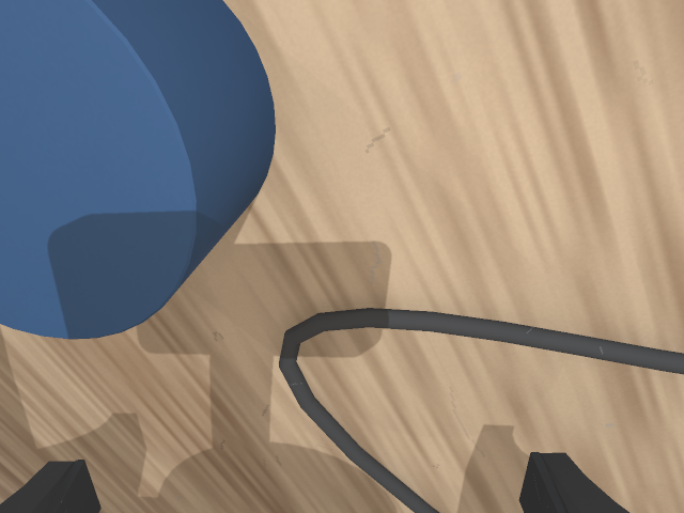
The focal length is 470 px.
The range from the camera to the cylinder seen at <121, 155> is 2.5 in.
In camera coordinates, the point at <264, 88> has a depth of 3.6 in.
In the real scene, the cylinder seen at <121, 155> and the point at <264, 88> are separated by 1.5 in, point to point.
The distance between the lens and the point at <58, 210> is 2.7 in.
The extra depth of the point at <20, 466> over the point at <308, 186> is 2.9 in.
